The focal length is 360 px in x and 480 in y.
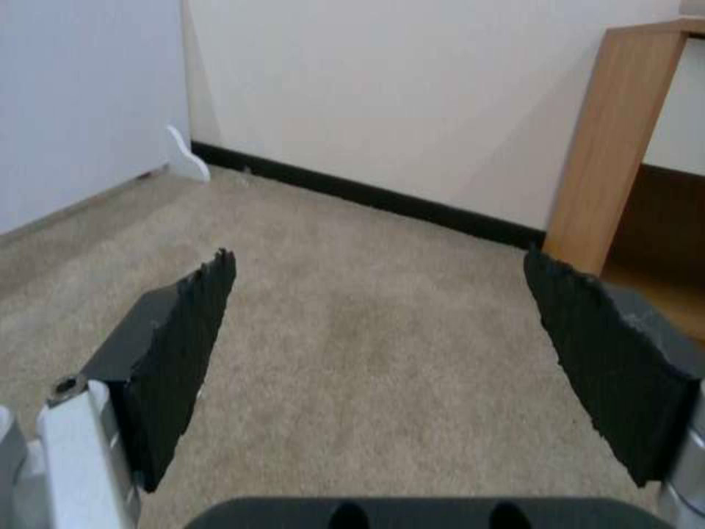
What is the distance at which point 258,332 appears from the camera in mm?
630

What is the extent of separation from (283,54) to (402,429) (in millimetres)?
862

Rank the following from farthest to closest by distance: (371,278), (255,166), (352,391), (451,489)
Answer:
(255,166), (371,278), (352,391), (451,489)

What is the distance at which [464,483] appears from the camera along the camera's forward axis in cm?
46.6

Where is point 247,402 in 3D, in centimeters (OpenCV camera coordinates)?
(-15.3, 15.0, 51.9)

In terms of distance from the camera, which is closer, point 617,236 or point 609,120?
point 609,120

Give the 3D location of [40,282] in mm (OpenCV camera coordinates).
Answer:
(-579, 25, 656)

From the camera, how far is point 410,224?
3.450ft

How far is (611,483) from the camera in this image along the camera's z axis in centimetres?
49.1

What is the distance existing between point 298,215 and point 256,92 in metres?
0.339

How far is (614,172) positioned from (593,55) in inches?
12.07

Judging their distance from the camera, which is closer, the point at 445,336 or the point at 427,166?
the point at 445,336

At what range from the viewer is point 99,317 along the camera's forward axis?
607mm

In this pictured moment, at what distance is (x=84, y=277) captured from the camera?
68.3 centimetres

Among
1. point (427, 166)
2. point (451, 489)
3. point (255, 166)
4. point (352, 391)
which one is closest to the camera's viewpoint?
point (451, 489)

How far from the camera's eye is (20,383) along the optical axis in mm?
494

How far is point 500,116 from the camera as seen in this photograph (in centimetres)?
93.5

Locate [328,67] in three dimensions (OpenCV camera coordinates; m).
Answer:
(-0.070, -0.417, 1.011)

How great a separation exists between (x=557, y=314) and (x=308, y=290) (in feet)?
2.144

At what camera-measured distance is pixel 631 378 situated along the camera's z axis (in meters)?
0.085

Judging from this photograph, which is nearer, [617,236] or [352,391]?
[352,391]

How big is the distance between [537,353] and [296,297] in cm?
47.7

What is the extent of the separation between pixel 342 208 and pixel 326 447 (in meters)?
0.675
